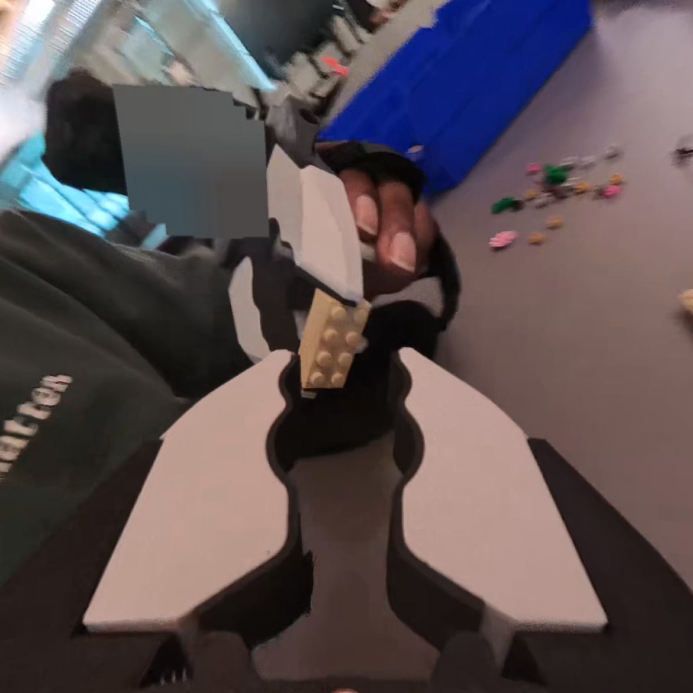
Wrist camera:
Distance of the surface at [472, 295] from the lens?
Around 33.9 centimeters.

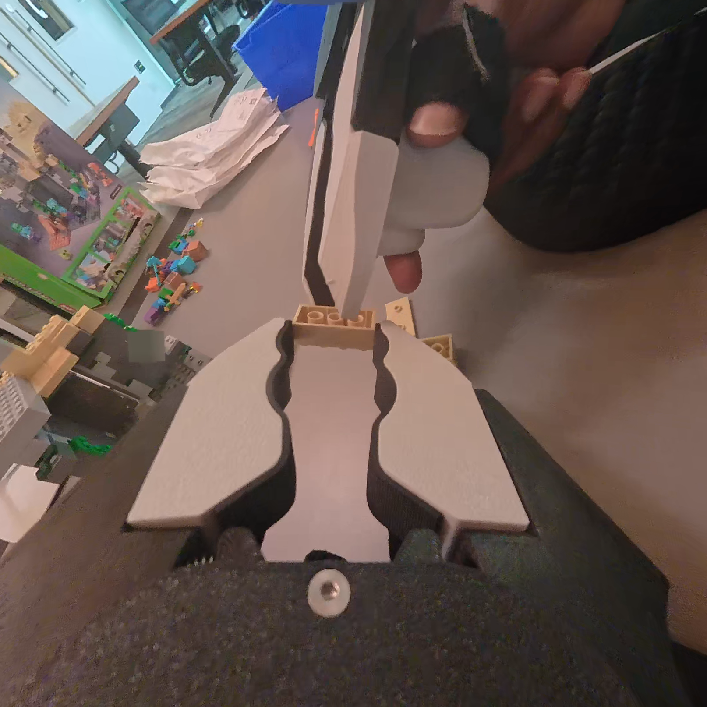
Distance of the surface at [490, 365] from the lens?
Around 19.1 centimeters.

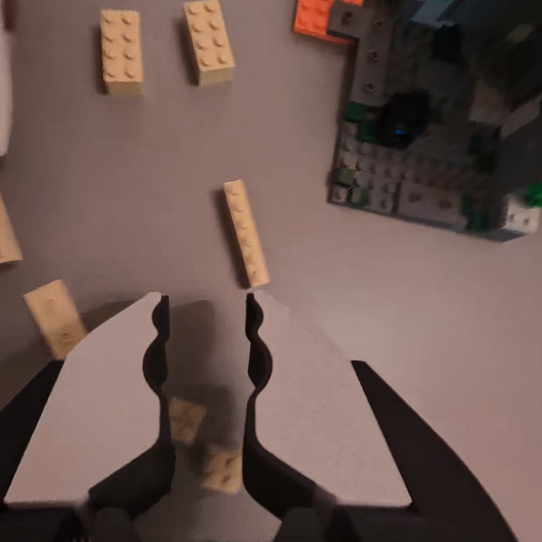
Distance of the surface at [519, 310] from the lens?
Around 21.4 centimeters.

